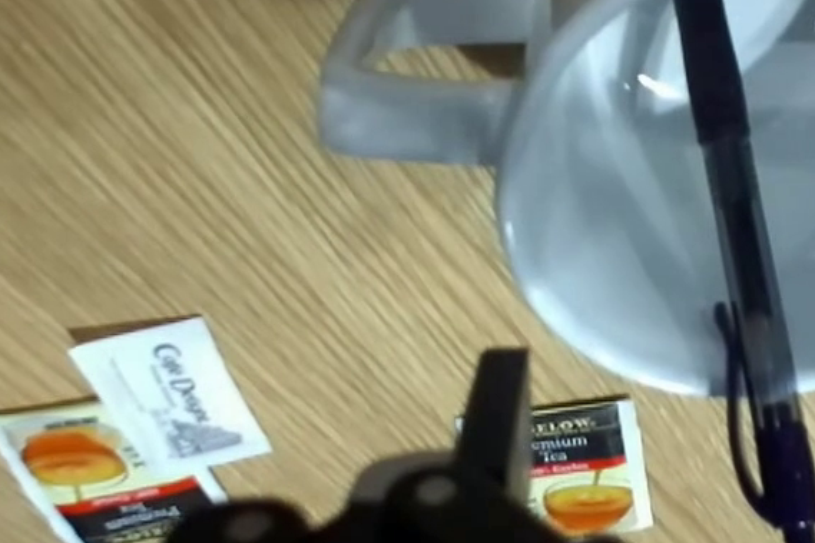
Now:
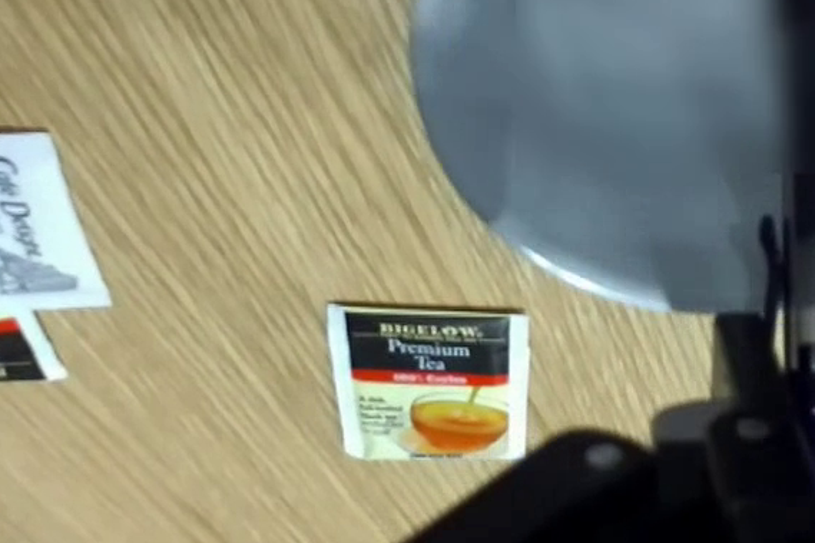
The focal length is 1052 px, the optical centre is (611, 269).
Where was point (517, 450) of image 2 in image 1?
[641, 521]
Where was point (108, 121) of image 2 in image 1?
[248, 298]
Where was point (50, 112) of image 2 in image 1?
[201, 299]
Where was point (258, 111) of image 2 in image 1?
[371, 267]
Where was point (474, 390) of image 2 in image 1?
[597, 473]
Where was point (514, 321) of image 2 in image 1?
[622, 406]
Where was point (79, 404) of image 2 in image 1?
hidden
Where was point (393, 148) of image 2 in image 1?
[489, 277]
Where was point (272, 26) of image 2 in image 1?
[372, 196]
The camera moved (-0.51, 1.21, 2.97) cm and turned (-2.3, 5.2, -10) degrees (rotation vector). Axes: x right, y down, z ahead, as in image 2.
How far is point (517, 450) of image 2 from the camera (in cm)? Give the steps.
In image 1: (641, 521)
Lens distortion: small
Without the rotation = (641, 521) rotated by (2.3, -5.2, 10) degrees = (506, 471)
Shift in y = 471 - 450 = 21 px
Pixels from centre = 471 - 269 = 202 px
Depth = (focal length * move down - pixels from centre * move ahead) / shift = (1052 * 1.21 - 202 * 2.97) / 21 = (1272.92 - 599.94) / 21 = 672.98 / 21 = 32.0 cm
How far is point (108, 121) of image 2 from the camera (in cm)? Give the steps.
In image 1: (248, 298)
Lens distortion: small
Without the rotation = (248, 298) rotated by (2.3, -5.2, 10) degrees = (142, 182)
Shift in y = 182 - 121 = 61 px
Pixels from centre = 182 - 269 = -87 px
Depth = (focal length * move down - pixels from centre * move ahead) / shift = (1052 * 1.21 - (-87) * 2.97) / 61 = (1272.92 - (-258.39)) / 61 = 1531.31 / 61 = 25.1 cm
